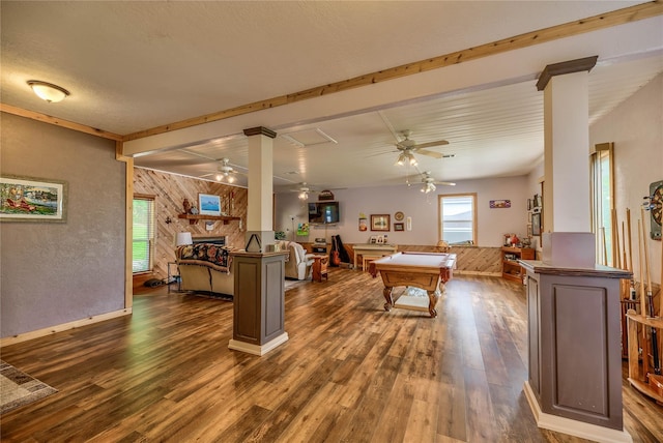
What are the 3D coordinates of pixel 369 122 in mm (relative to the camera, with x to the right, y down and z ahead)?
(491, -1284, 3482)

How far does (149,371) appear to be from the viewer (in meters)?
2.51

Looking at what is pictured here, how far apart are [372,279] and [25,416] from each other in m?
5.82

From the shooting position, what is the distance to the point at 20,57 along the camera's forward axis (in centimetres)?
217

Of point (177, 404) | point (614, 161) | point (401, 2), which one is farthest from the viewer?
point (614, 161)

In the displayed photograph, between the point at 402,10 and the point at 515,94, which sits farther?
the point at 515,94

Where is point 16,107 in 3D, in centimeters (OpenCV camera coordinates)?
(-370, -134, 314)

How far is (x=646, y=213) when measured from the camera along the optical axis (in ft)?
8.25

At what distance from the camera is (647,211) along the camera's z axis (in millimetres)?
2498

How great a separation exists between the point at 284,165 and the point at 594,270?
17.3ft

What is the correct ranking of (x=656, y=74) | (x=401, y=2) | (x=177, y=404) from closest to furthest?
(x=401, y=2), (x=177, y=404), (x=656, y=74)

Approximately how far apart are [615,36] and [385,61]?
149cm

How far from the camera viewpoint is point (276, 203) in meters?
10.4

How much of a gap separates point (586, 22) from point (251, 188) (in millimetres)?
3054

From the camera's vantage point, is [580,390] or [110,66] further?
[110,66]

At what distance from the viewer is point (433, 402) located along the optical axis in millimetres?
2055

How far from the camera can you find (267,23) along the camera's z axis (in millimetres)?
1796

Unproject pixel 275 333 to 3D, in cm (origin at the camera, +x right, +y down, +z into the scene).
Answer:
(-64, 128, 305)

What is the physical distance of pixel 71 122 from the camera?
360 cm

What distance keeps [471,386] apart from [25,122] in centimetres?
565

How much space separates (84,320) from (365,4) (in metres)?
4.99

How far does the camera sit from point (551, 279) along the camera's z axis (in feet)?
5.98

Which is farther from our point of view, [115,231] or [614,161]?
[115,231]
